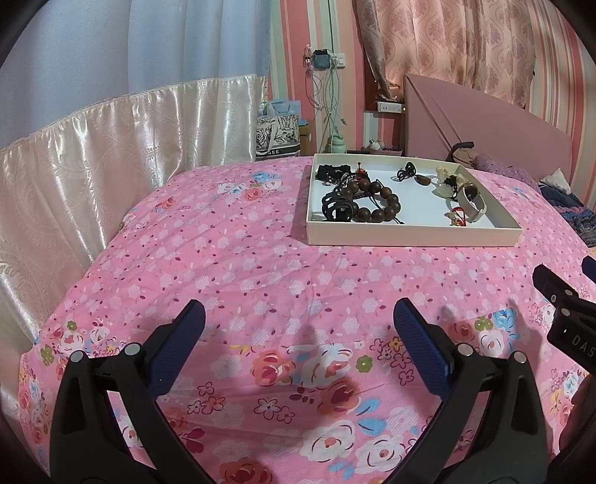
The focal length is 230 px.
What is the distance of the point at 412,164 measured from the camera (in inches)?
15.75

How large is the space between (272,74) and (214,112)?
29.00 inches

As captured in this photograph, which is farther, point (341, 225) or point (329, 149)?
point (329, 149)

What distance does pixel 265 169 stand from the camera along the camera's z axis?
0.448 meters

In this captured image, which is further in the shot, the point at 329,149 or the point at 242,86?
the point at 329,149

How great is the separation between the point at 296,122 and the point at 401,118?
0.687 m

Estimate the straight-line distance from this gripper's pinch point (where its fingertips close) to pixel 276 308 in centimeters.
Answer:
9.0

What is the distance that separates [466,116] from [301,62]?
103.3 cm

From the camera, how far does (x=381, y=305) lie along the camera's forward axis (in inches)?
8.03

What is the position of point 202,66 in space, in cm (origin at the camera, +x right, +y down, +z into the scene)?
(-26.8, -48.1, 47.2)

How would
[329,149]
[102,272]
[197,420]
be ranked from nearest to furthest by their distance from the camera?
[197,420] → [102,272] → [329,149]

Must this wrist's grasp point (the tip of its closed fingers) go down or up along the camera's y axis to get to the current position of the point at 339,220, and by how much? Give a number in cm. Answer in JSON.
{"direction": "up", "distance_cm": 5.6}

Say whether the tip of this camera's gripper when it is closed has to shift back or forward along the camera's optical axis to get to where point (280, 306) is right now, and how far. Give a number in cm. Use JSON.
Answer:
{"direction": "forward", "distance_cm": 8.2}

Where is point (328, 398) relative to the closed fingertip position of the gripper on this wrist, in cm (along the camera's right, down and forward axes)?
(2.3, 8.5, 1.0)

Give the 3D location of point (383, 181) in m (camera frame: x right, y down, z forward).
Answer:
(0.160, -0.106, 0.401)

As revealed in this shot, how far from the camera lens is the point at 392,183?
393 mm

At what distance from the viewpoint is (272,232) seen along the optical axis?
30.4cm

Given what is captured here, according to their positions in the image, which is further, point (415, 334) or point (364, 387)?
point (364, 387)

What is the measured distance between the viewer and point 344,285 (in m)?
0.227

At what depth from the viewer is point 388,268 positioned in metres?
0.239

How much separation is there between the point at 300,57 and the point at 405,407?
1.436 meters

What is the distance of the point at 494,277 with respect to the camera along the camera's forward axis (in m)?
0.204

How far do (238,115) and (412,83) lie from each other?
97.9cm

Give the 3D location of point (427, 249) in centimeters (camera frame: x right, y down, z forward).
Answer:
(16.3, 1.4, 25.7)

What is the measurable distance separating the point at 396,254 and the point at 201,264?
23.2 cm

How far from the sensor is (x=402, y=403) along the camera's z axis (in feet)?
0.418

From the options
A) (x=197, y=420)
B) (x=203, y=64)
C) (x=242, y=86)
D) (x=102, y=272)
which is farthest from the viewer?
(x=242, y=86)
